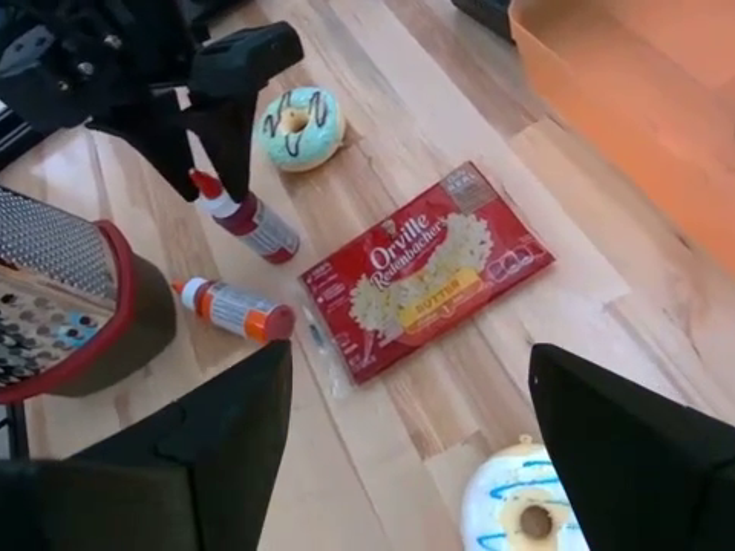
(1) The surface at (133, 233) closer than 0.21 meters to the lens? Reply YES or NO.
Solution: NO
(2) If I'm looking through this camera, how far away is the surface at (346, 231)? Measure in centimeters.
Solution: 41.5 centimeters
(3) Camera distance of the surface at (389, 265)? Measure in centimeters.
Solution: 37.4 centimeters
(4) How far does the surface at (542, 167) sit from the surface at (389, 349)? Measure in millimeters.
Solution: 180 millimeters
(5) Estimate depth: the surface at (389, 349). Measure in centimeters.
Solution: 34.7 centimeters
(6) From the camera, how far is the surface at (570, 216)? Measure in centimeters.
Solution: 35.6 centimeters
